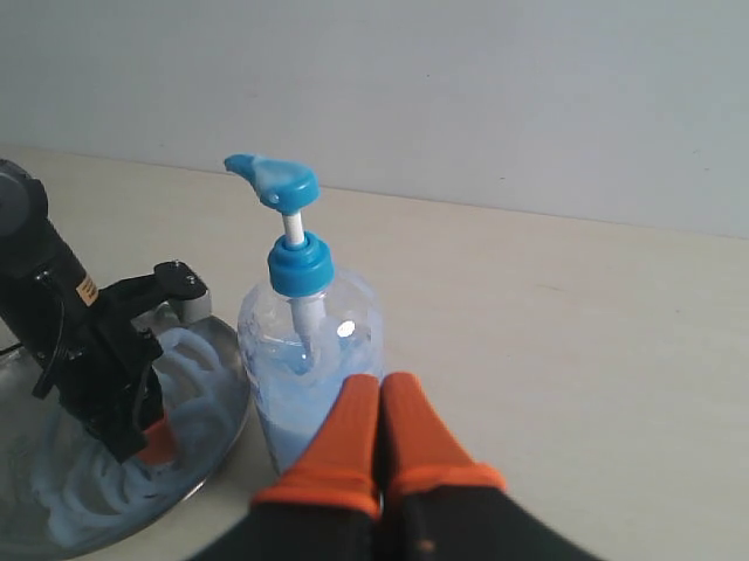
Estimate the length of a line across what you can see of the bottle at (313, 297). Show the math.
Physical size ≈ 7.8 cm
Endpoints: (238, 319), (364, 283)
Size in the image = √((364 − 238)² + (319 − 283)²) = 131 px
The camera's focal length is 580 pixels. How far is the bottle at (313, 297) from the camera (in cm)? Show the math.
Depth = focal length × physical size / size in the image = 580 × 7.8 / 131 = 34.5 cm
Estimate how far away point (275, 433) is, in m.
0.36
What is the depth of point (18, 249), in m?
0.33
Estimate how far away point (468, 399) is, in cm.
49.1
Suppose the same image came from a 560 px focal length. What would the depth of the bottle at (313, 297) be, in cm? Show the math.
Depth = focal length × physical size / size in the image = 560 × 7.8 / 131 = 33.3 cm
